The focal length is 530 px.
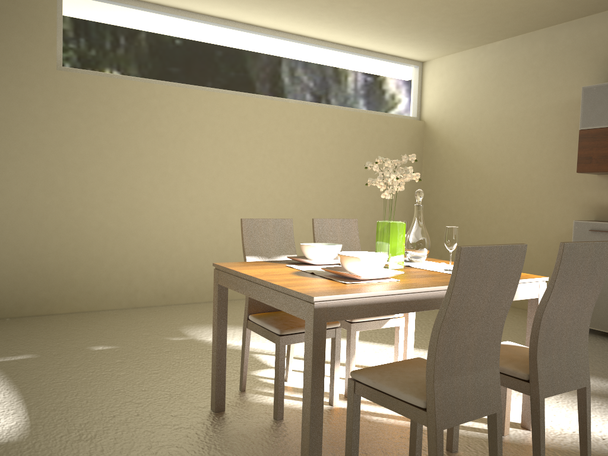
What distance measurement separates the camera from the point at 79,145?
4824 millimetres

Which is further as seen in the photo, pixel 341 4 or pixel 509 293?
pixel 341 4

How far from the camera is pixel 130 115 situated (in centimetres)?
504

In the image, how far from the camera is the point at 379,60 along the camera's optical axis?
6.68 meters

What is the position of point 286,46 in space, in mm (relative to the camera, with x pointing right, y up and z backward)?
(-199, 2061, -5984)

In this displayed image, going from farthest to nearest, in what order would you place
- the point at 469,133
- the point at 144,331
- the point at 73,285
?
the point at 469,133 → the point at 73,285 → the point at 144,331

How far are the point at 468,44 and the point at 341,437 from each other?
5124mm

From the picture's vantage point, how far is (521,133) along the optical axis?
18.9ft

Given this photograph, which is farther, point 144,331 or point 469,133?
point 469,133

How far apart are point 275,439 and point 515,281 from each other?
4.47ft

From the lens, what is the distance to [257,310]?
120 inches

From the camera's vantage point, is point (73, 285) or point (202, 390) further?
point (73, 285)

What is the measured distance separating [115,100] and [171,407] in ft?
10.5

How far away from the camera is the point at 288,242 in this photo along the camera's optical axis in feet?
10.6

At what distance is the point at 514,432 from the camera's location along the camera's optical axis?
267cm

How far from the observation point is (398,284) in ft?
7.48

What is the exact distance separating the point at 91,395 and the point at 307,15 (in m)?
4.11

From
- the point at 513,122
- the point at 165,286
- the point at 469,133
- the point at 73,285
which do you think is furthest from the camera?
the point at 469,133

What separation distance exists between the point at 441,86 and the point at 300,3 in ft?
8.24

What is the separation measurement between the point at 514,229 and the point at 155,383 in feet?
14.0

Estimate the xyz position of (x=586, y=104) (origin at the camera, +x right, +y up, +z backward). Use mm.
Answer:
(2567, 1120, -4788)

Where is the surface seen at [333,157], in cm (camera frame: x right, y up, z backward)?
(35, 84, -628)

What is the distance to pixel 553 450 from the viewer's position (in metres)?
2.49
